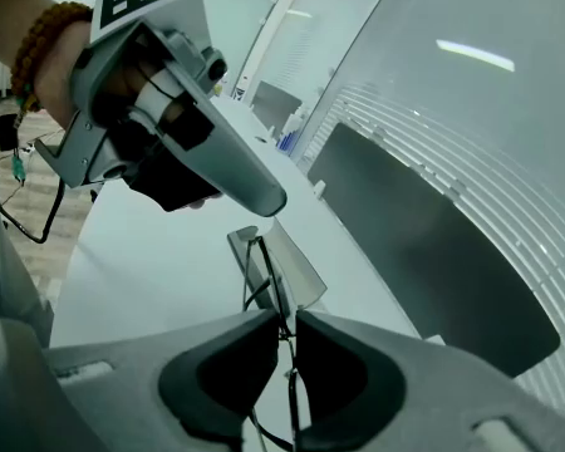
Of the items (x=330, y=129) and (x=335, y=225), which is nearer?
(x=335, y=225)

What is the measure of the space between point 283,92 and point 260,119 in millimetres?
253

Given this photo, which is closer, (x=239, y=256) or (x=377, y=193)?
(x=239, y=256)

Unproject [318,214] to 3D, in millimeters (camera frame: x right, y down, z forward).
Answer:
(103, -34, 537)

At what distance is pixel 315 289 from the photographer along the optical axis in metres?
0.273

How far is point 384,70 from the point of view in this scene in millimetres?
448

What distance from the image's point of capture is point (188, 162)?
83mm

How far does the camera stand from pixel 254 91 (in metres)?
1.280

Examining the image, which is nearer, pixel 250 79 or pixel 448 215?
pixel 448 215

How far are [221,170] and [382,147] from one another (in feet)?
1.576

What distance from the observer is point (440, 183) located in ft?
1.151

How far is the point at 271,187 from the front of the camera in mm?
102

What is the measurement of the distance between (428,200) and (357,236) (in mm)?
204

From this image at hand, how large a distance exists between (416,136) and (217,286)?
0.553 metres

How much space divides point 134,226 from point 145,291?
11.0 cm

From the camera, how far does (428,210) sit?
33.1cm

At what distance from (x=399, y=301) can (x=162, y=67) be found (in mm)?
506

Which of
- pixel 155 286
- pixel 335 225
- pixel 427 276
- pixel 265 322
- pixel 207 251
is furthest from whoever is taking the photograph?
pixel 335 225

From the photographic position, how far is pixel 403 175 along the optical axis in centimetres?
38.1

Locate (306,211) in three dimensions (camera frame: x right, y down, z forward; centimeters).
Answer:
(6.8, -4.0, 51.9)

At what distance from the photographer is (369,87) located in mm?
498

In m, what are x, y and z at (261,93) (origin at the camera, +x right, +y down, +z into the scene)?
(-0.151, -0.919, 1.141)

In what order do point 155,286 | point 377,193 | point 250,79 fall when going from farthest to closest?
point 250,79 > point 377,193 > point 155,286
